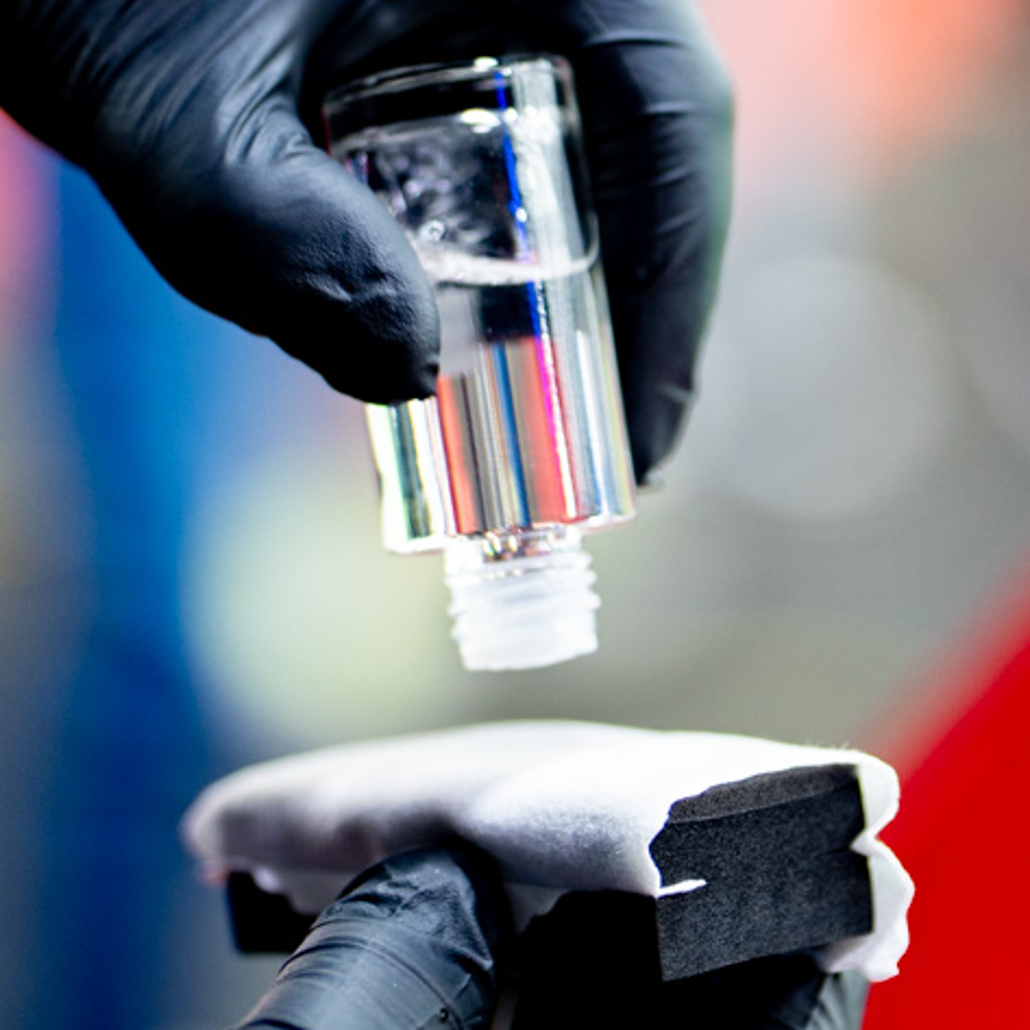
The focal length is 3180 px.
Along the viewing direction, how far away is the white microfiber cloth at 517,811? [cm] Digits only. 42.1
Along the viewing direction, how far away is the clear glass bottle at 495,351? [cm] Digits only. 46.8
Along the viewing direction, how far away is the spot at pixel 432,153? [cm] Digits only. 47.0
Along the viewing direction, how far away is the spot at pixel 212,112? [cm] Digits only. 45.3
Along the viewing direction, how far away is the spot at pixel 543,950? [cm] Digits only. 43.5
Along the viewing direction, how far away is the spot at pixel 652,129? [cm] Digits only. 48.3
